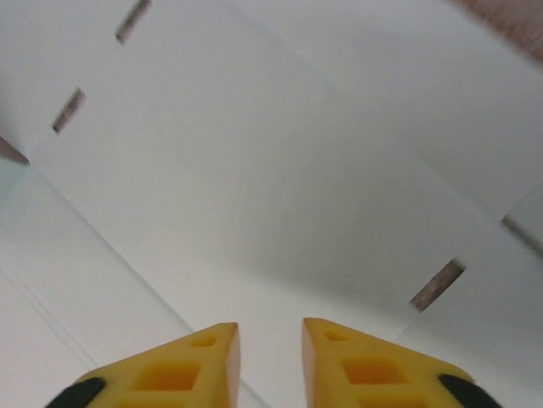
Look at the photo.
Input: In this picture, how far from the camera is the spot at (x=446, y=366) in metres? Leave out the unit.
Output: 0.067
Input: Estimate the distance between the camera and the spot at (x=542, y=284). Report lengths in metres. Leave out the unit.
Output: 0.113
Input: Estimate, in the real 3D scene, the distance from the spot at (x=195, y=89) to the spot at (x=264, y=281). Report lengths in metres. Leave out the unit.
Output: 0.075
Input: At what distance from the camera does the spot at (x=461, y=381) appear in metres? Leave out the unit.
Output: 0.062
